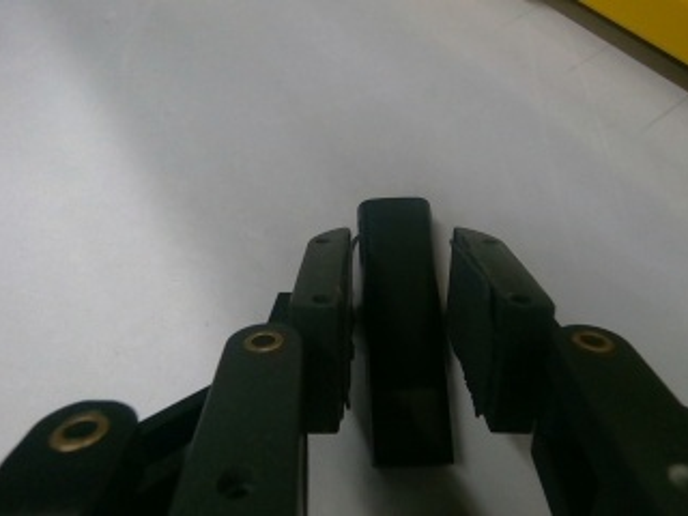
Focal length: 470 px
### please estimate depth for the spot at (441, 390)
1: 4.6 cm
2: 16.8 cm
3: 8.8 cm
3

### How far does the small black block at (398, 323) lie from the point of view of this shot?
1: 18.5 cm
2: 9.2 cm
2

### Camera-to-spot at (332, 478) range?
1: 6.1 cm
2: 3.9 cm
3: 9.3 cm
3

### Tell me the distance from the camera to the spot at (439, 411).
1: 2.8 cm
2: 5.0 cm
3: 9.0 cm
3

